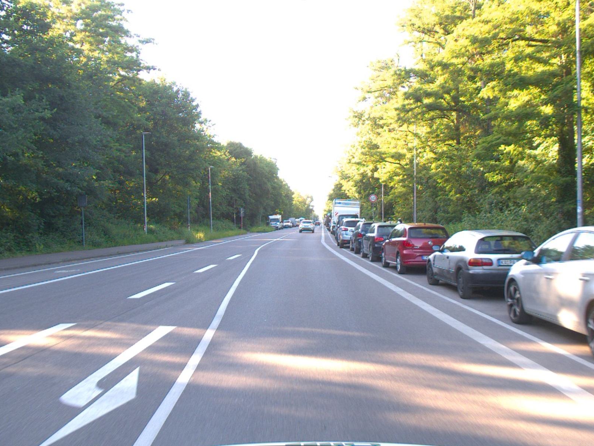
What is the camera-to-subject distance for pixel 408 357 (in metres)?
6.75

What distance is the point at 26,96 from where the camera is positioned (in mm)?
28502

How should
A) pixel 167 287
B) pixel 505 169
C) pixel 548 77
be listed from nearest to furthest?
pixel 167 287 < pixel 548 77 < pixel 505 169

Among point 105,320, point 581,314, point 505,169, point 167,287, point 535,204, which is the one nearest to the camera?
point 581,314

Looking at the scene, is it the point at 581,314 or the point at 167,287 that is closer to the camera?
the point at 581,314

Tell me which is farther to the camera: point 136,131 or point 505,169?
point 136,131

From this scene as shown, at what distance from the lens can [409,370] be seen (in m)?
6.23

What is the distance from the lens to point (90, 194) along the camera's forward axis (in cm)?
3728

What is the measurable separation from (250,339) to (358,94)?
7055cm

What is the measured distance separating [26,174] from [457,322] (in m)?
26.4

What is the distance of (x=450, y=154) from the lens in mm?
38685

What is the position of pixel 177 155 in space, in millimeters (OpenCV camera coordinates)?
(-11512, -6205, 57782)

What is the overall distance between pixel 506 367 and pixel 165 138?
5276 centimetres

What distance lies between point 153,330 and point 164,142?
49609mm

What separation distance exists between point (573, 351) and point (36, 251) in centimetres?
2918

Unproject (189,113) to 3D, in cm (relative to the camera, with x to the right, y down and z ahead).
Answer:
(-1056, -1021, 5895)

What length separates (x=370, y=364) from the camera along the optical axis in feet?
21.1

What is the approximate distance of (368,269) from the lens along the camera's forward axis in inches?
736

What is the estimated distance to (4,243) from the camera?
28.7m

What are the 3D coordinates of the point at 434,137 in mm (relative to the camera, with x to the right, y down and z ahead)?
(9025, -5333, 39285)

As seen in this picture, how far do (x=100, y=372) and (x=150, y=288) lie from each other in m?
7.69

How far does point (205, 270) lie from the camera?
18.5m

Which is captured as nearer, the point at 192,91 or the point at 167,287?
the point at 167,287
